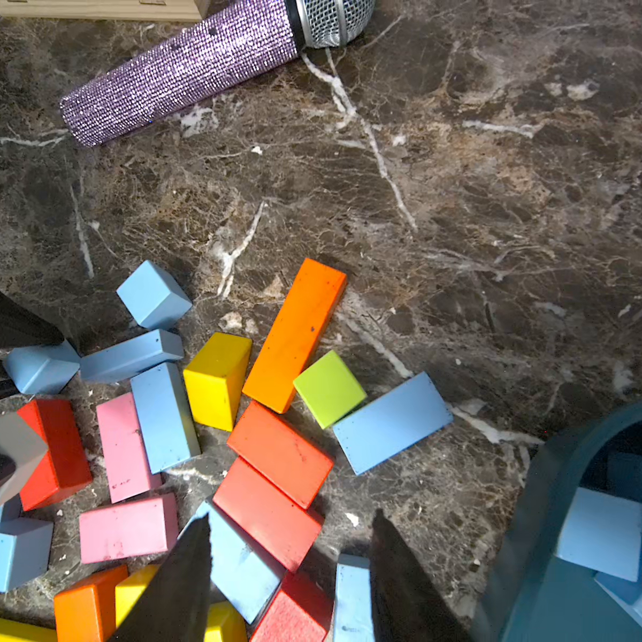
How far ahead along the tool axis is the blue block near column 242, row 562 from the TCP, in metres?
0.064 m or so.

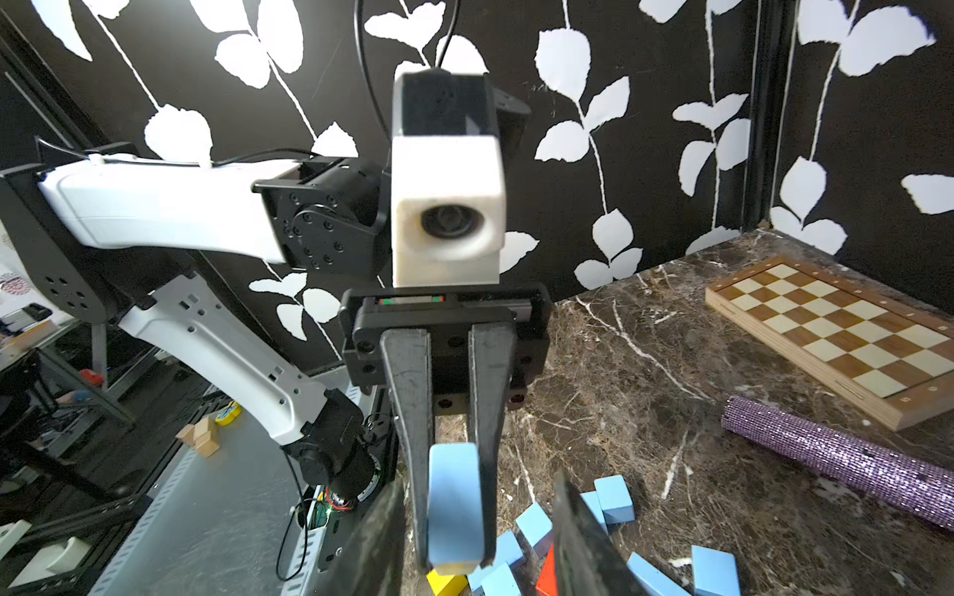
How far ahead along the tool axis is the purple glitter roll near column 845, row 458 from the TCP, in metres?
0.145 m or so.

